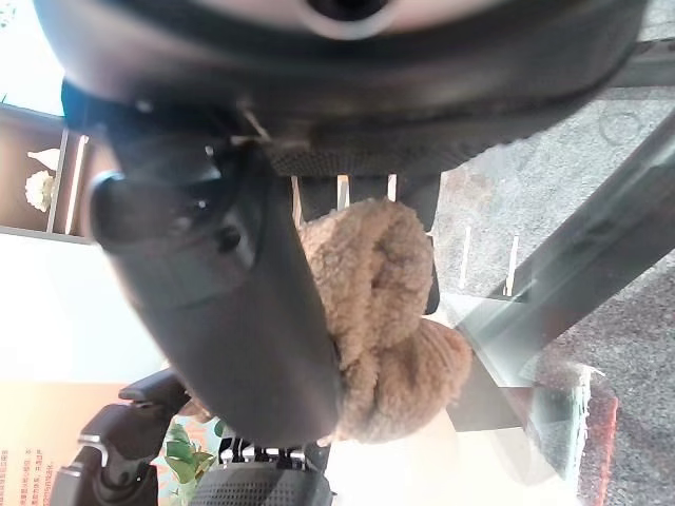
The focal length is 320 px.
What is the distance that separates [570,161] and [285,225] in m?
0.70

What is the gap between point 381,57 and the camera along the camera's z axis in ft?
0.15

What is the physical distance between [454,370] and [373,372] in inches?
1.05

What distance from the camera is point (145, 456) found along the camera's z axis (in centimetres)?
15.1

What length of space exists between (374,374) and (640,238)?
0.818 ft

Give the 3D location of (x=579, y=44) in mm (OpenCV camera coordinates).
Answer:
(35, -31, 46)

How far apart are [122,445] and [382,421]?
0.13 meters

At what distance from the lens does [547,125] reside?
0.06 metres

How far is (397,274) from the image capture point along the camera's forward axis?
0.09 metres

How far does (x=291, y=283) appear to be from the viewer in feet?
0.23

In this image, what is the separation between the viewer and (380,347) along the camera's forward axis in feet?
0.32

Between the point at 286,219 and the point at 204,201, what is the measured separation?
1.8cm

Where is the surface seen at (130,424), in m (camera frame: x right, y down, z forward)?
(-0.098, 0.077, 0.150)

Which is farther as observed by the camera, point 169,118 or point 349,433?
point 349,433

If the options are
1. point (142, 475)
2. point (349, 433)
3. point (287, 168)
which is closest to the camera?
point (287, 168)

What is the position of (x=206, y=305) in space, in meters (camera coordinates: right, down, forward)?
(-0.025, 0.008, 0.061)

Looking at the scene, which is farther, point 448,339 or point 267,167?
point 448,339

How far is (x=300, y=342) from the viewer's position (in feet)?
0.26

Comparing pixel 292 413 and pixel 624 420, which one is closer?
pixel 292 413

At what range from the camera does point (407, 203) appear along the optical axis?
0.347ft

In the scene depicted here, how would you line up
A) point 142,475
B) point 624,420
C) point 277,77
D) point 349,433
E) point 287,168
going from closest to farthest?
point 277,77
point 287,168
point 349,433
point 142,475
point 624,420

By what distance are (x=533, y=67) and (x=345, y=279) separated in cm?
6.1

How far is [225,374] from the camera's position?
0.237 ft
